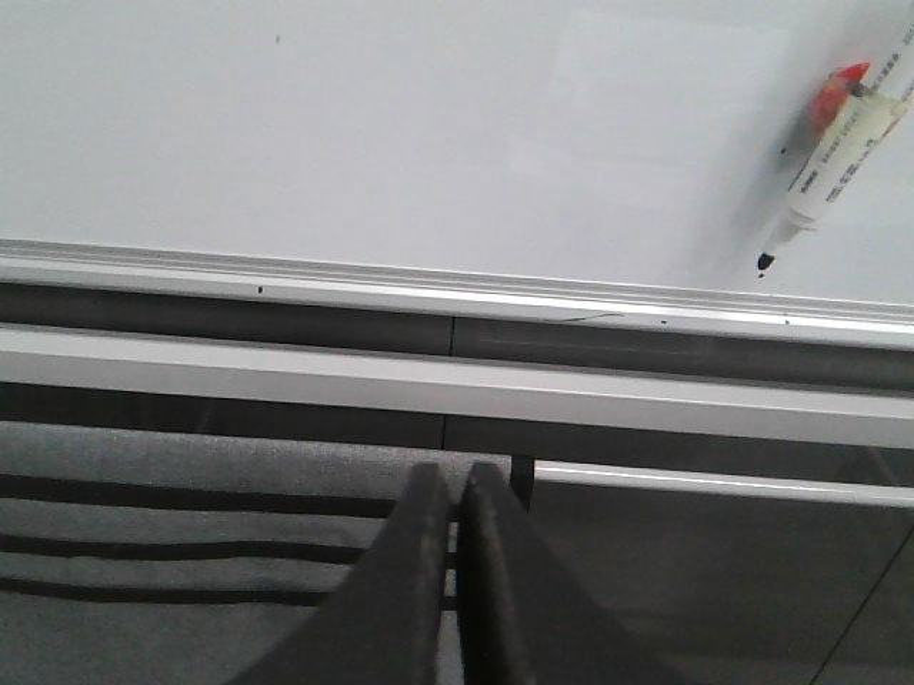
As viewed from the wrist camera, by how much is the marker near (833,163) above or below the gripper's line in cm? 3.6 up
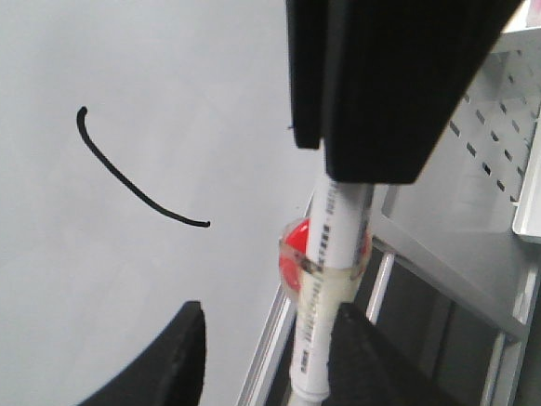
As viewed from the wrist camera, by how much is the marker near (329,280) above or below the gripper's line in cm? 1.2 up
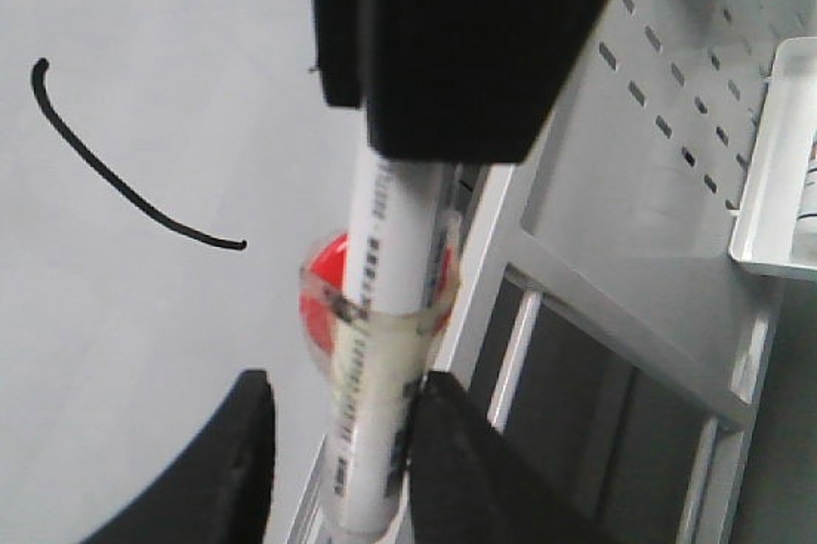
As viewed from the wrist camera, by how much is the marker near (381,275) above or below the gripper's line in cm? 2.7 up
